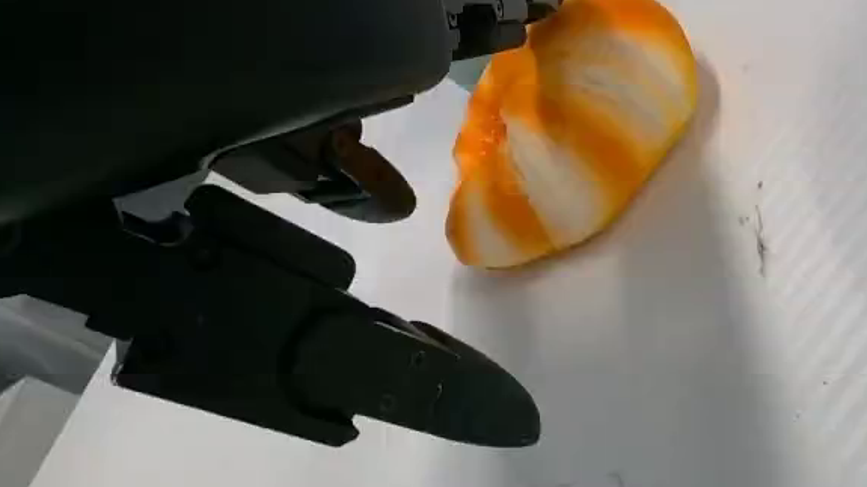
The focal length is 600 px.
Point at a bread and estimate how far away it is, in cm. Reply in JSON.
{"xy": [578, 128], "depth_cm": 17.2}
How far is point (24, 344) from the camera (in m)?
1.540
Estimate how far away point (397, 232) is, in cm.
28.8
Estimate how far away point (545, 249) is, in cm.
18.6
